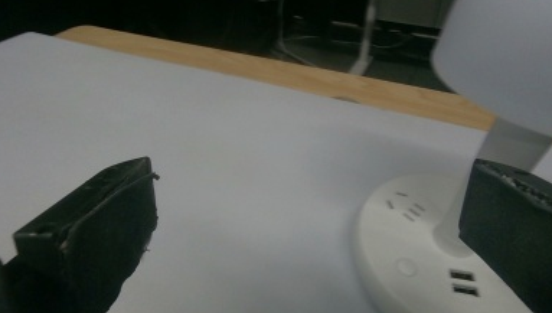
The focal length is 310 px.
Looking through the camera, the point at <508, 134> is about 13.6 centimetres away.
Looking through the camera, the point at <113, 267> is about 6.7 centimetres away.
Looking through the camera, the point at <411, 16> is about 162.7 centimetres away.
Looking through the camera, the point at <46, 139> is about 32.3 centimetres away.
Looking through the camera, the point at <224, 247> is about 22.8 centimetres away.
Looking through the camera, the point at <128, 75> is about 41.6 centimetres away.
